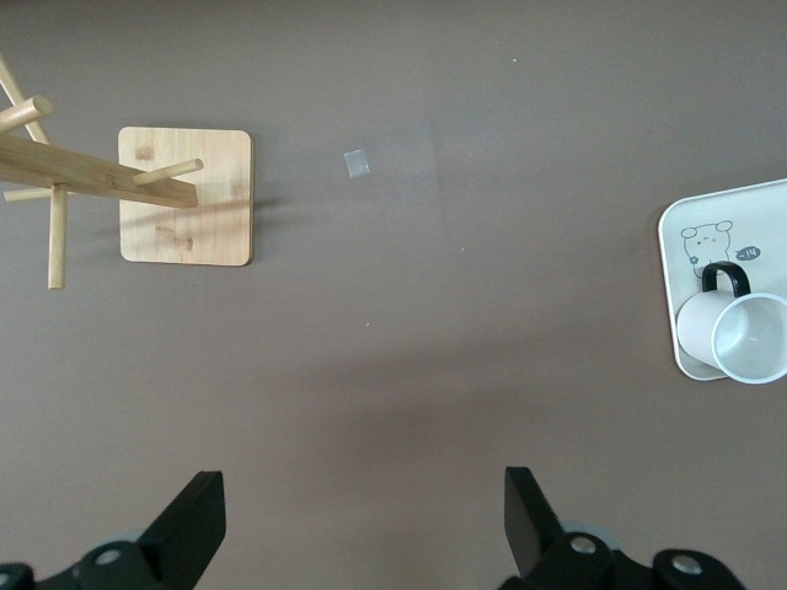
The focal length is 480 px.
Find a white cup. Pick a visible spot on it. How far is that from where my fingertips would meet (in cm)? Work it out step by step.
Where the fingertips would meet: pixel (367, 480), depth ≈ 16.4 cm
White cup: pixel (733, 331), depth ≈ 56.8 cm
Ahead = object depth - fingertip depth = 56.8 - 16.4 = 40.4 cm
Right of the fingertips ≈ 41.4 cm
Down from the fingertips ≈ -2.5 cm
Total distance = sqrt(ahead^2 + right^2 + down^2) = sqrt(40.4^2 + 41.4^2 + (-2.5)^2) = 57.9 cm
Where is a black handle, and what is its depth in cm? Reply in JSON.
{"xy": [731, 269], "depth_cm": 50.4}
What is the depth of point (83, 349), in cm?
60.7
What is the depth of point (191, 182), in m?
0.570
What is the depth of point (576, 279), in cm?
57.1
